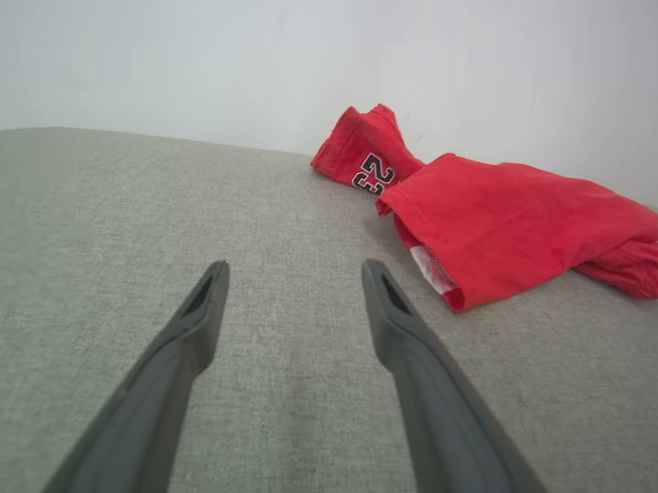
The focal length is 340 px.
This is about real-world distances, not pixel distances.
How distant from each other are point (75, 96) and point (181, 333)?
0.587 metres

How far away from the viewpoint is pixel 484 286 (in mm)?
215

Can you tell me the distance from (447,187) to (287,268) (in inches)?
5.09

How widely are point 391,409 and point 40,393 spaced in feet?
0.513

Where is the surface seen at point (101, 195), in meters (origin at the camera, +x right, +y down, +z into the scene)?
(-0.173, -0.040, 0.233)

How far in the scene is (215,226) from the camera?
227 millimetres

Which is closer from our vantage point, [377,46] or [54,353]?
[54,353]

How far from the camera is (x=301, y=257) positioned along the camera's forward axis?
219 millimetres

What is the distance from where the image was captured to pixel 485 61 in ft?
1.740

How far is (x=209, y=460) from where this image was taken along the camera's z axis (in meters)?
0.122

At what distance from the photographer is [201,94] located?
496 millimetres

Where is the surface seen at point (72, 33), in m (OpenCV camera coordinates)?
(-0.363, -0.306, 0.427)

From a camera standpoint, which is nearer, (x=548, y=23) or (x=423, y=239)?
(x=423, y=239)

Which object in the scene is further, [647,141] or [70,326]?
[647,141]

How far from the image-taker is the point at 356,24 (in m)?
0.481

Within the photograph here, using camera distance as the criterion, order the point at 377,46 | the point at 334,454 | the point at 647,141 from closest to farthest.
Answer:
the point at 334,454 → the point at 377,46 → the point at 647,141

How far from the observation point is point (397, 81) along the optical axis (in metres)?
0.528

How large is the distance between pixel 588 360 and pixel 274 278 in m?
0.194

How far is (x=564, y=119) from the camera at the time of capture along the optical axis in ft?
1.949

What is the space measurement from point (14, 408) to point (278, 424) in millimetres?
111

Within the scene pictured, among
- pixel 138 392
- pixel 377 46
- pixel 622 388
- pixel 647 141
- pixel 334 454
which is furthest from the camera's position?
pixel 647 141

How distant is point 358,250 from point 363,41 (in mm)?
395

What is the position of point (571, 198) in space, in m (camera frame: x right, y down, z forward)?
(0.181, -0.036, 0.264)
